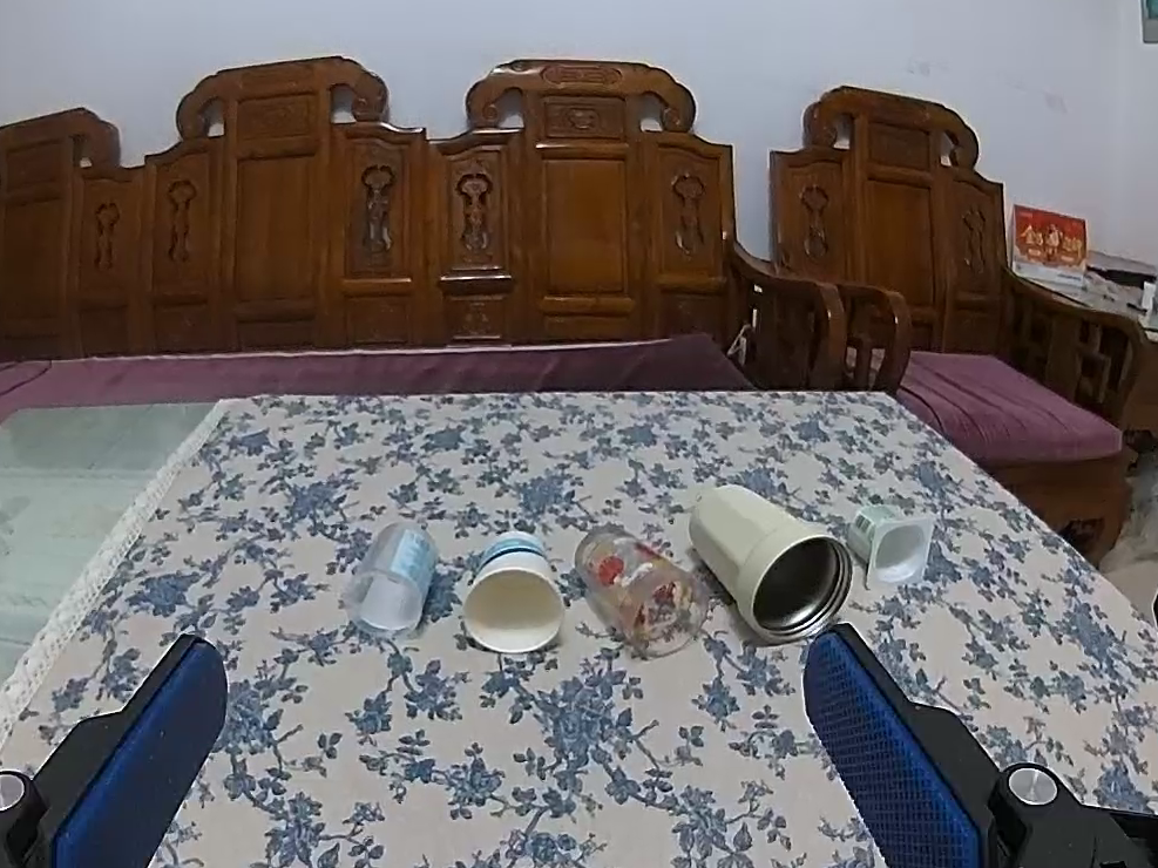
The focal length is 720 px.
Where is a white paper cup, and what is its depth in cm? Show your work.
Pixel: (515, 608)
Edges: (462, 610), (556, 580)
Apparent size = sqrt((556 - 462)^2 + (610 - 580)^2) = 99 px
Actual size ≈ 6.9 cm
Distance from the camera = focal length * actual size / apparent size = 720 * 6.9 / 99 = 50.2 cm
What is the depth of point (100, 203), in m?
1.518
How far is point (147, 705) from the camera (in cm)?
8.9
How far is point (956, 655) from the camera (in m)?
0.470
